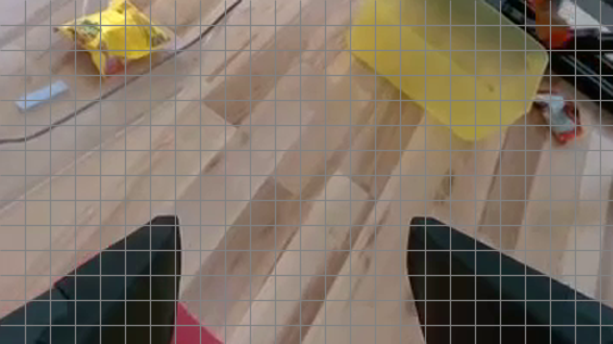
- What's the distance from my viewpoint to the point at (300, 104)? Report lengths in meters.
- 0.510 metres
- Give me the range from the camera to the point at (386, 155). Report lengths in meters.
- 0.525 metres
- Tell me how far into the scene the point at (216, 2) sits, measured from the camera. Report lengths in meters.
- 0.529 metres
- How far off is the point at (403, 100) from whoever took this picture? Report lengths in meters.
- 0.574 metres
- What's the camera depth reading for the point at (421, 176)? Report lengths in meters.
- 0.531 metres
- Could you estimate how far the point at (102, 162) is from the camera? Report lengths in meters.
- 0.396 metres
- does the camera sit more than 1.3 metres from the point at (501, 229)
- no
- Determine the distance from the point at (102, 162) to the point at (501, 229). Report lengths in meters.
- 0.366 metres
